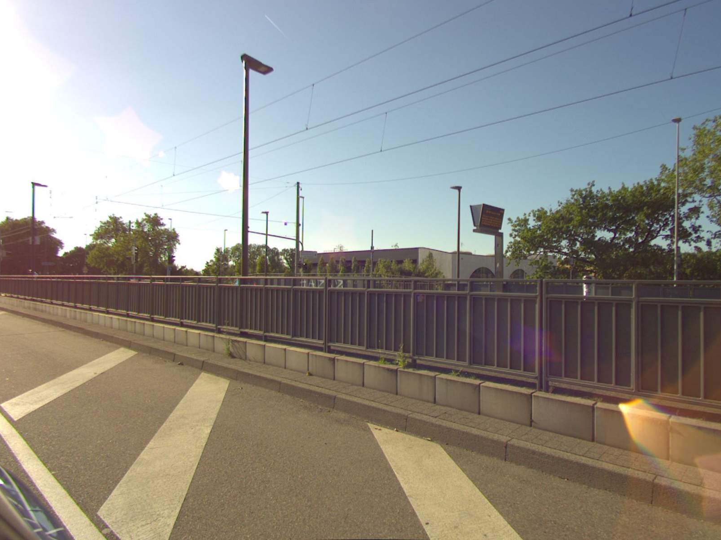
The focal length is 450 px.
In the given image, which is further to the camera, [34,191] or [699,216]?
[699,216]

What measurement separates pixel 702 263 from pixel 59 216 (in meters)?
42.9

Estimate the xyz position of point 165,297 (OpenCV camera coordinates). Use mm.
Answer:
(-3950, 540, 9269)

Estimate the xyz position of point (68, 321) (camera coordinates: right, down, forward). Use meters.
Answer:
(-8.17, 1.40, 12.89)

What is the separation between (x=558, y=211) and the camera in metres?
30.3

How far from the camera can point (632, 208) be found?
27.0 meters

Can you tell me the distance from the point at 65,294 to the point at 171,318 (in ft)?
25.4

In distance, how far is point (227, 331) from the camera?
7988 millimetres

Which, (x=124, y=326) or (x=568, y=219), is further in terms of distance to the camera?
(x=568, y=219)

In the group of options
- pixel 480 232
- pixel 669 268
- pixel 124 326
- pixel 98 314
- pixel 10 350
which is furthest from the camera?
pixel 669 268

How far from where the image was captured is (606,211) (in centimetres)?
2954

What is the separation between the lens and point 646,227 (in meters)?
25.9

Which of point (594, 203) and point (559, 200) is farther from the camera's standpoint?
point (559, 200)

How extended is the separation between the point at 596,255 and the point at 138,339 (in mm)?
26766

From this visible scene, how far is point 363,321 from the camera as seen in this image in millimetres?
5370

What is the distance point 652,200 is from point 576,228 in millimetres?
4570

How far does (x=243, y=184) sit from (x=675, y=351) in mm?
6509

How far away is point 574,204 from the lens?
29490 millimetres

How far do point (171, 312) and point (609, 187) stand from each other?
28.7 m

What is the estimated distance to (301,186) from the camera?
4990 cm

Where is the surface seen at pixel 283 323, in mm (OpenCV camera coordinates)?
(-1096, 741, 6448)

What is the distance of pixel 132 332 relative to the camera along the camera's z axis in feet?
32.6

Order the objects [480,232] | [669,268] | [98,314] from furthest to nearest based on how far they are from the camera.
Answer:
[669,268]
[480,232]
[98,314]
